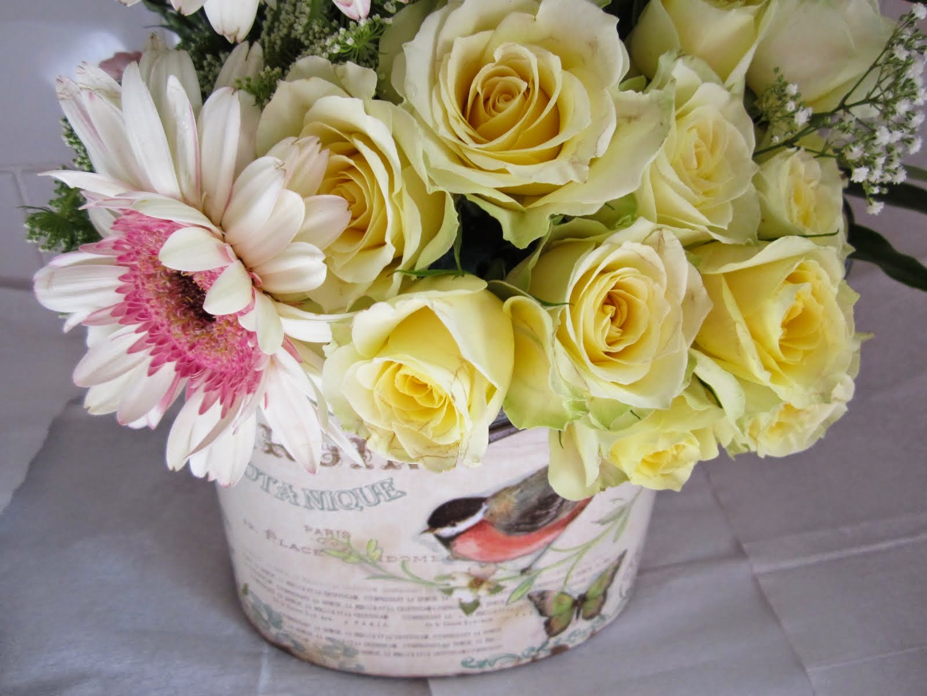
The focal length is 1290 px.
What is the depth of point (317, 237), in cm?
30.7
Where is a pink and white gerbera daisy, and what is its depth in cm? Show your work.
Position in the image: (194, 267)
Edge pixels: (150, 47), (239, 474)
Span in pixels = sqrt((239 - 150)^2 + (474 - 47)^2) = 436 px
Physical span ≈ 10.7 cm
Distance = focal length * physical span / span in pixels = 1290 * 10.7 / 436 = 31.7 cm
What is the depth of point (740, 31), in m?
0.326
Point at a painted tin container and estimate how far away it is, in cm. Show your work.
Position in the image: (426, 559)
Edge pixels: (234, 555), (638, 562)
Span in pixels = sqrt((638 - 234)^2 + (562 - 555)^2) = 404 px
Physical span ≈ 12.5 cm
Distance = focal length * physical span / span in pixels = 1290 * 12.5 / 404 = 39.9 cm
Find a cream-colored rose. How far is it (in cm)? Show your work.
Position in the image: (360, 181)
Edge pixels: (313, 57), (401, 287)
Span in pixels = sqrt((401 - 313)^2 + (287 - 57)^2) = 246 px
Physical span ≈ 5.9 cm
Distance = focal length * physical span / span in pixels = 1290 * 5.9 / 246 = 30.9 cm
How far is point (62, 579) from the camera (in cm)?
45.9
